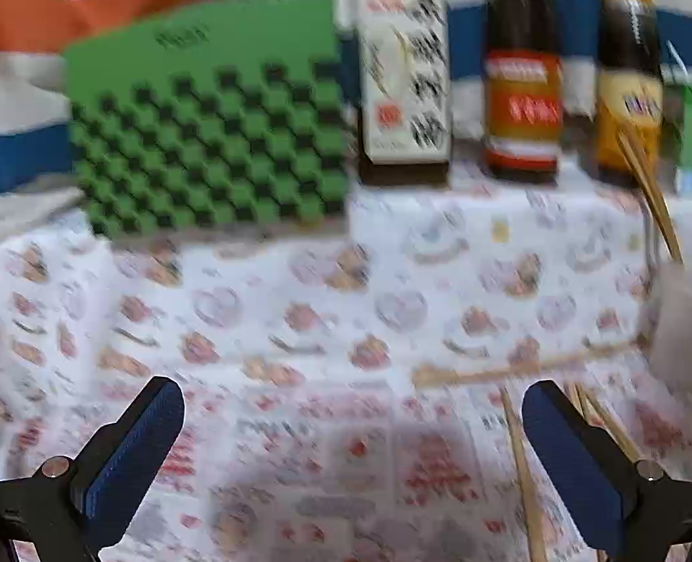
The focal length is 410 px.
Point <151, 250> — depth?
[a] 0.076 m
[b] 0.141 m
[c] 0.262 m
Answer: c
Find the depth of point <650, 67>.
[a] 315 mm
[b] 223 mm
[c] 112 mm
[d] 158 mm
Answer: b
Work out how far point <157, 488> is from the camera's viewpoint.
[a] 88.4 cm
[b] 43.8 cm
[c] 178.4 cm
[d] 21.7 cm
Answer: d
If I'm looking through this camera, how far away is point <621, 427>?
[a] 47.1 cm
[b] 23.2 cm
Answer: b
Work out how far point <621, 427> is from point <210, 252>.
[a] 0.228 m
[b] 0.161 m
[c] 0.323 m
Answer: c
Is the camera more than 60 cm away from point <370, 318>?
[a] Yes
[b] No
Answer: b
